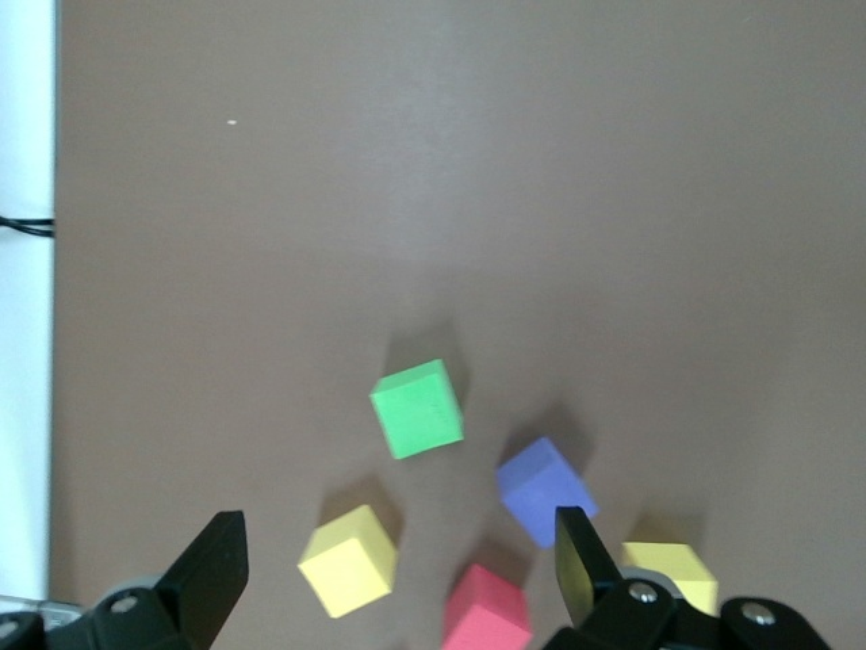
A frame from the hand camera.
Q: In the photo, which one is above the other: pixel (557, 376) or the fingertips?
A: Pixel (557, 376) appears above the fingertips in the photo.
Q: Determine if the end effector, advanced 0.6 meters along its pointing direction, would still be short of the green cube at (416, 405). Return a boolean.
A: False
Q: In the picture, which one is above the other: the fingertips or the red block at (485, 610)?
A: The fingertips appear above the red block at (485, 610) in the picture.
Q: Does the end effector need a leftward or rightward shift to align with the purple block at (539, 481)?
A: Confirmed: right.
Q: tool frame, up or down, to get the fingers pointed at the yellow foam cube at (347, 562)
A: Move down.
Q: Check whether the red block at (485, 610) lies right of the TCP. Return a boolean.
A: True
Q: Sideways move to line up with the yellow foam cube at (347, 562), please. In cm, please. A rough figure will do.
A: 7 centimeters to the left or so.
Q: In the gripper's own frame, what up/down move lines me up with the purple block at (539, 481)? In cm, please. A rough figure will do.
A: It's 10 centimeters down in the gripper's frame.
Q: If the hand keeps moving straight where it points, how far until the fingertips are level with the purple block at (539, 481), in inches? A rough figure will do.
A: About 11 inches along the axis.
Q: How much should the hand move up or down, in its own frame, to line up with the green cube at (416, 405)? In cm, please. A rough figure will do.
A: The gripper should go 4 centimeters down.
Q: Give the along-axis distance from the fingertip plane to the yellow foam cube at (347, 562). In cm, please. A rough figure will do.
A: 28 centimeters.
